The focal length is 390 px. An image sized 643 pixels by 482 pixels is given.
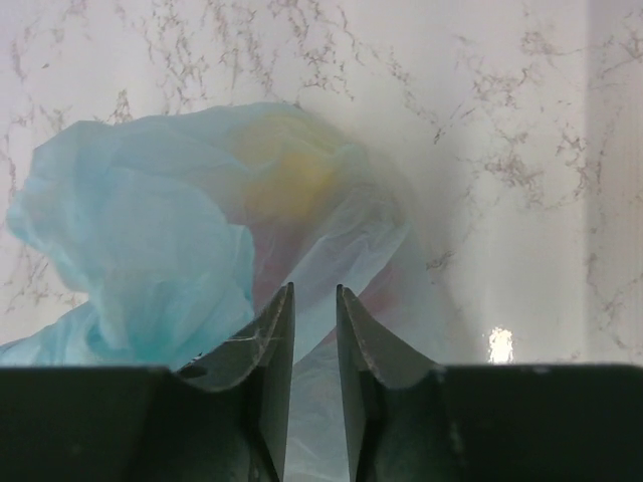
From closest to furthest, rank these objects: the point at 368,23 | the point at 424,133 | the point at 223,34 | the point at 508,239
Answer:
the point at 508,239, the point at 424,133, the point at 368,23, the point at 223,34

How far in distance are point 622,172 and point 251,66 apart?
0.334 metres

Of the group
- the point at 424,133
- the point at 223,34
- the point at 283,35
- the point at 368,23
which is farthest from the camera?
the point at 223,34

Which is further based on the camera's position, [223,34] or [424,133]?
[223,34]

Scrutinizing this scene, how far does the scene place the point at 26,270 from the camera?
1.583 ft

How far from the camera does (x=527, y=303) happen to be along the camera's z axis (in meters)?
0.288

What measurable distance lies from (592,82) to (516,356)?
21.1 cm

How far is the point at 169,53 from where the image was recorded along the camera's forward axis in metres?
0.439

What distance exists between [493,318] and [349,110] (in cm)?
21.4

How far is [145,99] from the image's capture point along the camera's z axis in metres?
0.443

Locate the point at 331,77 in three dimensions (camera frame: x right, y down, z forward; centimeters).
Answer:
(1.1, -15.3, 36.4)

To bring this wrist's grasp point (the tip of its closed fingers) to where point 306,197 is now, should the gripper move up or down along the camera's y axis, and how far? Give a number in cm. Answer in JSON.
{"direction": "up", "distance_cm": 5.9}

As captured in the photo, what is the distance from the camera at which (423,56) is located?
0.336 metres

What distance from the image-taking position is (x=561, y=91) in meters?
0.295

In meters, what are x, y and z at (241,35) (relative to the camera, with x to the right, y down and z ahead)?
(-0.081, -0.215, 0.406)

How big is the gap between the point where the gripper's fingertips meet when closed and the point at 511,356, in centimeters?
21.0

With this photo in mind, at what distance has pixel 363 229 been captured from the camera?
0.326m

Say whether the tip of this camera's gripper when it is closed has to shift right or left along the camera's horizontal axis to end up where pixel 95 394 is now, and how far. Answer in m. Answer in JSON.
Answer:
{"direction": "left", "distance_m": 0.017}

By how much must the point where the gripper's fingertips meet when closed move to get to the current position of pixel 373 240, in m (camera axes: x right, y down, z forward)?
(0.046, -0.022, 0.175)

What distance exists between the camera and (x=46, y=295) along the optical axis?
0.465m

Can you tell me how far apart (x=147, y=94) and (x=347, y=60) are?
0.776 ft

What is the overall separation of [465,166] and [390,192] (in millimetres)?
63

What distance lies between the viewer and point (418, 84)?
1.097 feet

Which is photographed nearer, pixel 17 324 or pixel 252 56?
pixel 252 56

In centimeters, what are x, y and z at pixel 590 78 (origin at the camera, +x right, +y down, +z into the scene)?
(20.1, -12.1, 28.9)

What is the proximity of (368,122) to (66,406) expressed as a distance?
0.343m
